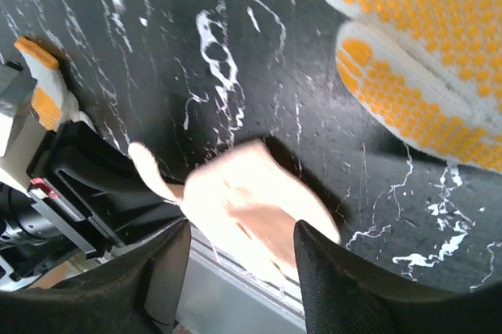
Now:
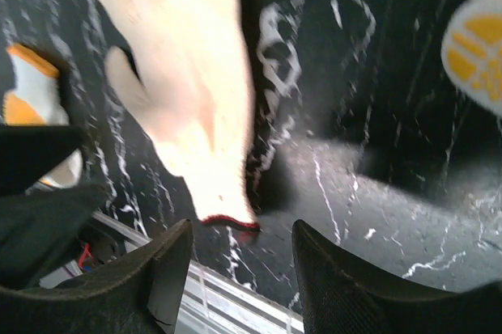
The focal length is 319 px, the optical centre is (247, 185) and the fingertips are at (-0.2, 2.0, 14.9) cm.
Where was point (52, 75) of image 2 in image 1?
[55, 67]
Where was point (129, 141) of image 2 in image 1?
[127, 123]
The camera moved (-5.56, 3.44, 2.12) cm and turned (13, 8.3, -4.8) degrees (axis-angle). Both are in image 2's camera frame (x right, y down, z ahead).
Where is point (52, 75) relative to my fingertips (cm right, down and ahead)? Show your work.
Match in image 1: (55, 67)
Lens distortion: small
With the camera's turn undone = (55, 67) rotated by (-13, -8.3, 4.8) degrees = (9, 119)
Shift in y = 119 - 75 = 44 px
Pixels from centre = 119 - 185 = -66 px
Depth = (focal length × move down - pixels from centre × move ahead) / shift = (319 × 3.44 - (-66) × 2.12) / 44 = (1097.36 - (-139.92)) / 44 = 1237.28 / 44 = 28.1 cm
Right of the camera ≈ -17.4 cm
Down from the camera ≈ -9.9 cm
Offset = (right, down, depth) - fingertips = (-17.4, -9.9, 28.1) - (-0.2, 2.0, 14.9) = (-17.2, -11.9, 13.2) cm
Between the fingers? no
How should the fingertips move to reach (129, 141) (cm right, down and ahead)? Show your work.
Match in image 1: (127, 123)
Lens distortion: small
With the camera's turn undone = (127, 123) rotated by (-13, -8.3, 4.8) degrees = (77, 182)
Shift in x = 77 - 129 = -52 px
Pixels from centre = 77 - 247 = -170 px
Depth = (focal length × move right - pixels from centre × move ahead) / shift = (319 × (-5.56) - (-170) × 2.12) / (-52) = (-1773.64 - (-360.4)) / (-52) = -1413.24 / (-52) = 27.2 cm
Right of the camera = (x - centre x) × depth / focal length = (129 - 247) × 27.2 / 319 = -10.1 cm
Down from the camera = (y - centre y) × depth / focal length = (141 - 185) × 27.2 / 319 = -3.8 cm
Offset = (right, down, depth) - fingertips = (-10.1, -3.8, 27.2) - (-0.2, 2.0, 14.9) = (-9.9, -5.8, 12.3) cm
Between the fingers? no
